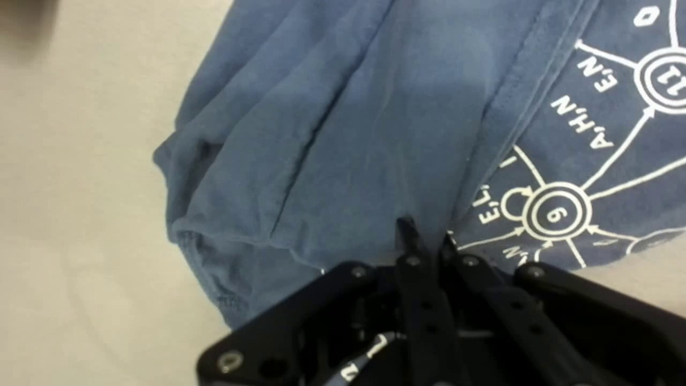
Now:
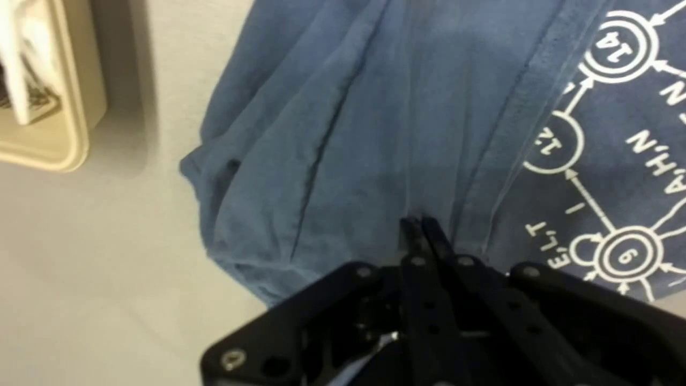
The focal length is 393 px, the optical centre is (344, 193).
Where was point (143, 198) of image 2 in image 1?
[18, 95]
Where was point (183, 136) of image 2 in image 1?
[74, 41]
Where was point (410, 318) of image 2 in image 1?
on the gripper
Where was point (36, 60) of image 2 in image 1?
out of view
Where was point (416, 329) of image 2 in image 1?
on the gripper
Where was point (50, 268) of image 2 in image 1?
out of view
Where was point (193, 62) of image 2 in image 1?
out of view
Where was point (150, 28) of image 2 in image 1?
out of view
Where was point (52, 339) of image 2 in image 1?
out of view
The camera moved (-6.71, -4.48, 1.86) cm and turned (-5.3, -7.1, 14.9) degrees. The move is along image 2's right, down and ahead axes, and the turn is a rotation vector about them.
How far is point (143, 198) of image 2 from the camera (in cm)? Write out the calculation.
In image 1: (18, 95)
Lens distortion: small
With the camera's turn undone = (18, 95) rotated by (5.3, 7.1, -14.9) degrees = (71, 142)
Shift in x = 71 − 143 = -72 px
Pixels from centre = 71 − 344 = -273 px
Depth = (focal length × move right − pixels from centre × move ahead) / shift = (393 × (-6.71) − (-273) × 1.86) / (-72) = (-2637.03 − (-507.78)) / (-72) = -2129.25 / (-72) = 29.6 cm
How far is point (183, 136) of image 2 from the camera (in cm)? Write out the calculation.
In image 1: (74, 41)
Lens distortion: small
With the camera's turn undone = (74, 41) rotated by (5.3, 7.1, -14.9) degrees = (101, 78)
Shift in x = 101 − 183 = -82 px
Pixels from centre = 101 − 344 = -243 px
Depth = (focal length × move right − pixels from centre × move ahead) / shift = (393 × (-6.71) − (-243) × 1.86) / (-82) = (-2637.03 − (-451.98)) / (-82) = -2185.05 / (-82) = 26.6 cm
